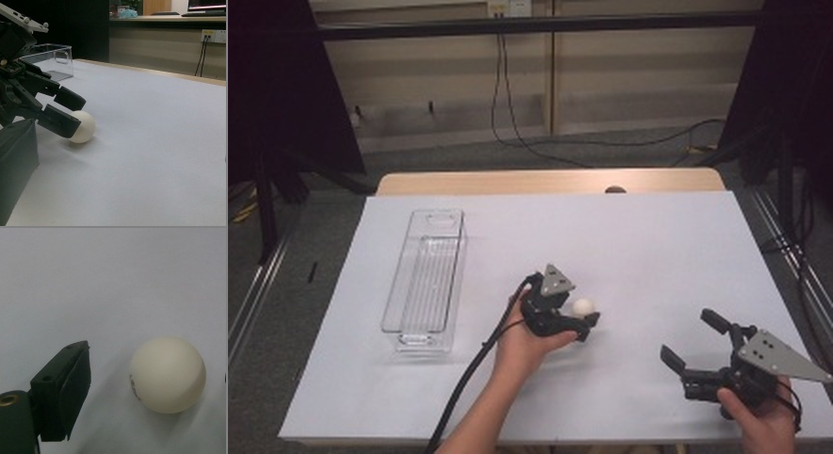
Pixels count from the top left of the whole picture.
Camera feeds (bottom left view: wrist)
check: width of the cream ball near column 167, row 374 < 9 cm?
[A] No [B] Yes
B
